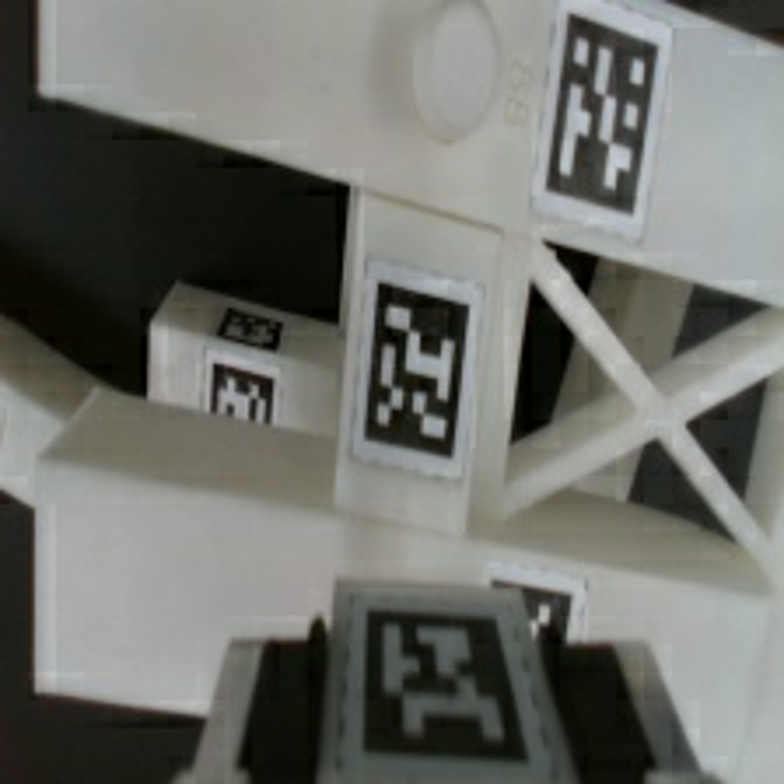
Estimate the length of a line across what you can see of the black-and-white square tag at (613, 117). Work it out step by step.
Actual size ≈ 2.5 cm
Endpoints: (548, 109), (659, 123)
Size in pixels = sqrt((659 - 548)^2 + (123 - 109)^2) = 112 px
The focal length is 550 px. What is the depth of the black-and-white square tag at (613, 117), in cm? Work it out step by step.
Distance = focal length * actual size / size in pixels = 550 * 2.5 / 112 = 12.3 cm
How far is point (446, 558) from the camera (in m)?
0.13
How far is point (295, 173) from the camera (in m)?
0.21
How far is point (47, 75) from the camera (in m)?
0.10
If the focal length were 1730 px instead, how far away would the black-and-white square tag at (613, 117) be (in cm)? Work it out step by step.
Distance = focal length * actual size / size in pixels = 1730 * 2.5 / 112 = 38.6 cm
